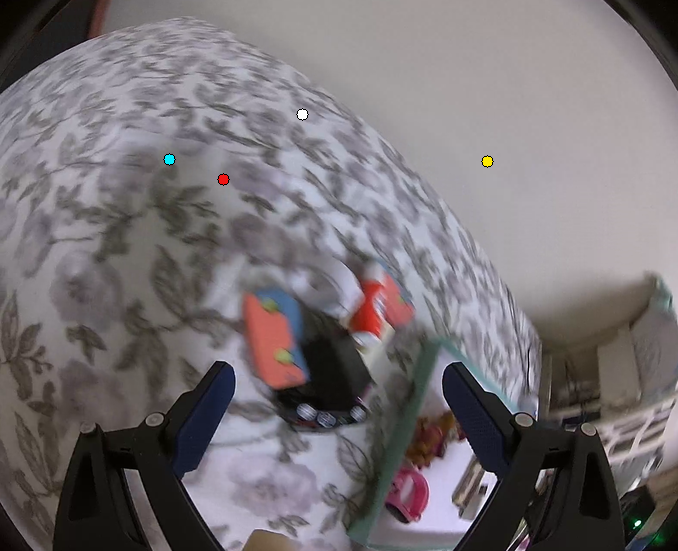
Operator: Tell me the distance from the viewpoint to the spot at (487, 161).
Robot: Approximately 38.9 centimetres.
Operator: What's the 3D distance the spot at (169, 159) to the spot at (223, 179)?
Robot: Around 6.3 centimetres.
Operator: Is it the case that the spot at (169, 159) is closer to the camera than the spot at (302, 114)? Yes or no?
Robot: yes
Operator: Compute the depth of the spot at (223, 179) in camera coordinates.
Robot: Approximately 22.9 centimetres.
